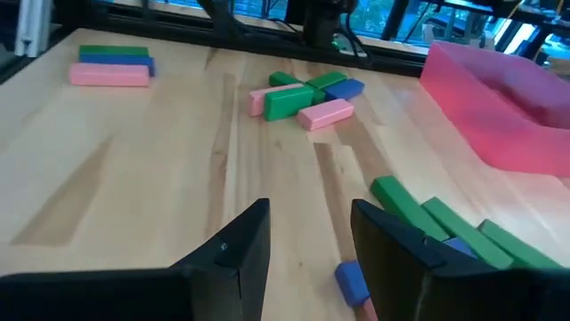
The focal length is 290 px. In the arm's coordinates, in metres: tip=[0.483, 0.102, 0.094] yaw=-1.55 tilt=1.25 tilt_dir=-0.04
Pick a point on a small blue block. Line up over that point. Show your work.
Small blue block: pixel (351, 280)
Going straight down, the gripper lands: below the image
Error right in the image ≈ 0.043 m
Error up in the image ≈ 0.023 m
Image right, in the arm's axes = (cos(yaw), sin(yaw)) = (cos(-1.55), sin(-1.55)) = (0.021, -1.000)
Image up, in the arm's axes = (-sin(yaw), cos(yaw)) = (1.000, 0.021)
Move = error right × image right + error up × image up = 0.043 × (0.021, -1.000) + 0.023 × (1.000, 0.021) = (0.024, -0.043) m
New position = tip + move = (0.483, 0.102) + (0.024, -0.043) = (0.507, 0.059) m
Distance to move = √(0.024² + (-0.043)²) = 0.049 m
Lined up before the move (within 0.02 m)? 0.049 ≥ 0.02, so no
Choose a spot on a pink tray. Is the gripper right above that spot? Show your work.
Pink tray: pixel (508, 112)
Going straight down, the gripper lands: below the image
Error right in the image ≈ 0.238 m
Error up in the image ≈ 0.209 m
Image right, in the arm's axes = (cos(yaw), sin(yaw)) = (cos(-1.55), sin(-1.55)) = (0.021, -1.000)
Image up, in the arm's axes = (-sin(yaw), cos(yaw)) = (1.000, 0.021)
Move = error right × image right + error up × image up = 0.238 × (0.021, -1.000) + 0.209 × (1.000, 0.021) = (0.214, -0.234) m
New position = tip + move = (0.483, 0.102) + (0.214, -0.234) = (0.697, -0.132) m
Distance to move = √(0.214² + (-0.234)²) = 0.317 m
Lined up (within 0.02 m)? 0.317 ≥ 0.02, so no
